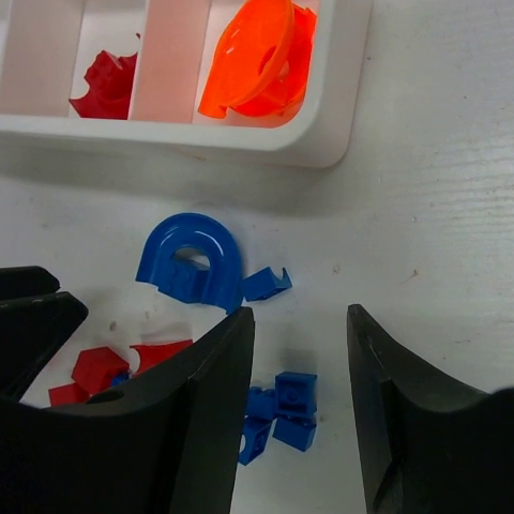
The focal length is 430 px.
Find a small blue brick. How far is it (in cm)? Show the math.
Position in the image: (295, 433)
Endpoints: (275, 427), (313, 436)
Apparent size = √((313 − 275)² + (436 − 427)²) = 39 px
Real size ≈ 1.7 cm
Distance = focal length × real size ÷ apparent size = 430 × 1.7 ÷ 39 = 18.7 cm
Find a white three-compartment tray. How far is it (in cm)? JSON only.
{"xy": [32, 47], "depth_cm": 21.1}
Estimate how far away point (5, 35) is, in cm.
20.0
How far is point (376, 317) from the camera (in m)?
0.17
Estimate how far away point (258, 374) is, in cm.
19.2
